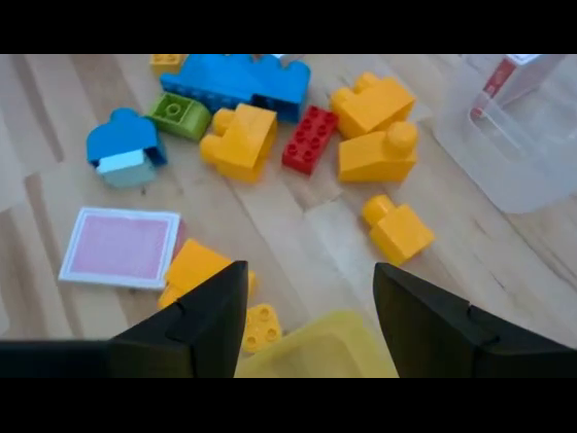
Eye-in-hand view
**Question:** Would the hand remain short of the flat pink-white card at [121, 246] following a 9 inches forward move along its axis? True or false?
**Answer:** False

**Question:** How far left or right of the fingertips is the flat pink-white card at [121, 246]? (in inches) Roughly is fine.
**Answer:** Estimate: 6 inches left.

